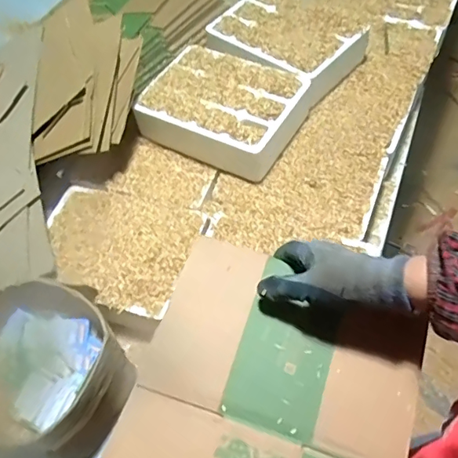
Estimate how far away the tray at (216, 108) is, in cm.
79.6
